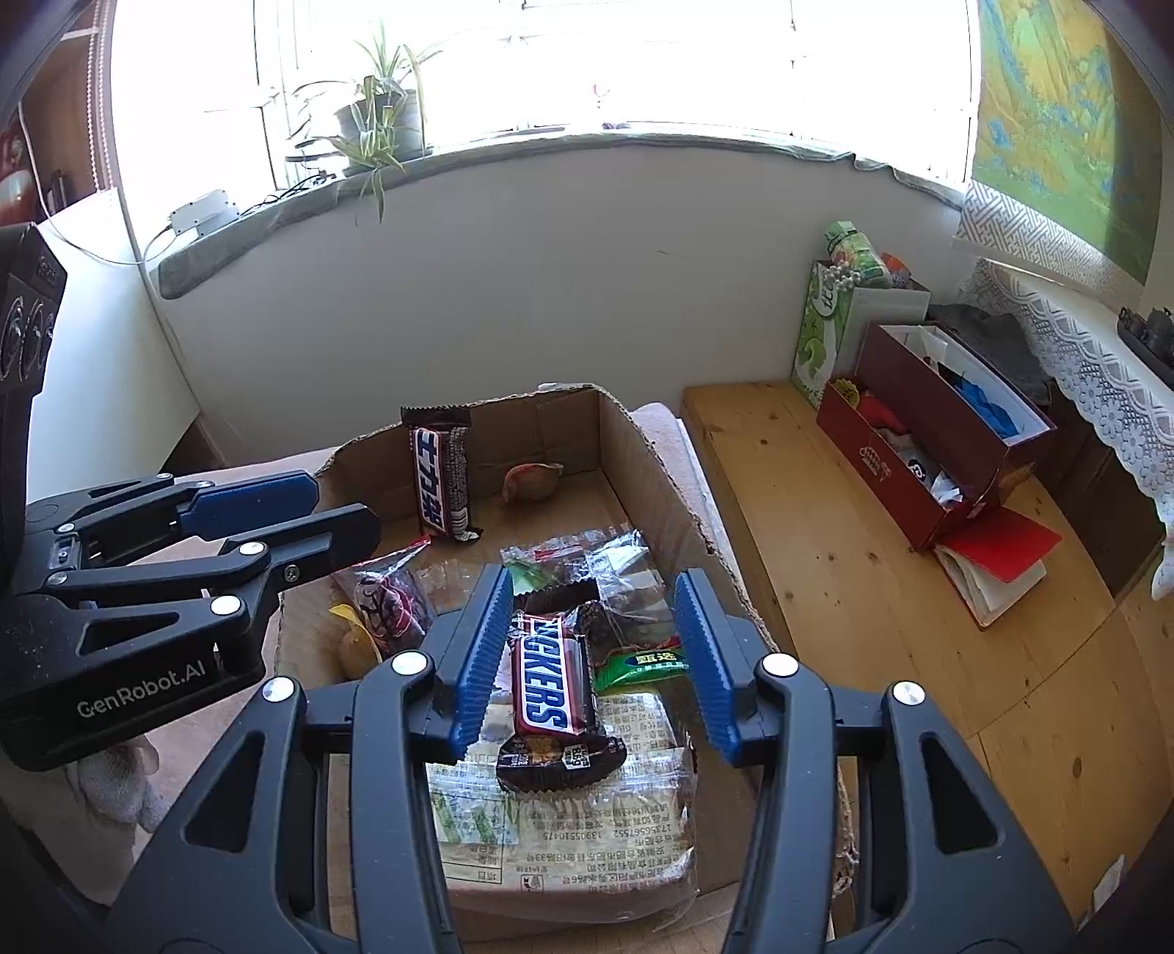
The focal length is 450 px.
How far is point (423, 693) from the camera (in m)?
0.07
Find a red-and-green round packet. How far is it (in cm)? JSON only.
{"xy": [533, 481], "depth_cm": 26.5}
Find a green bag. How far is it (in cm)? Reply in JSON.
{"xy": [862, 260], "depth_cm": 54.2}
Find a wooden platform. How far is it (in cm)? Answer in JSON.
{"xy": [844, 588], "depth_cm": 47.2}
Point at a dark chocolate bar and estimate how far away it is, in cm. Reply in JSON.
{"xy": [441, 485], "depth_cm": 22.4}
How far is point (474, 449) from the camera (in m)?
0.25
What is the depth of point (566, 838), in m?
0.10
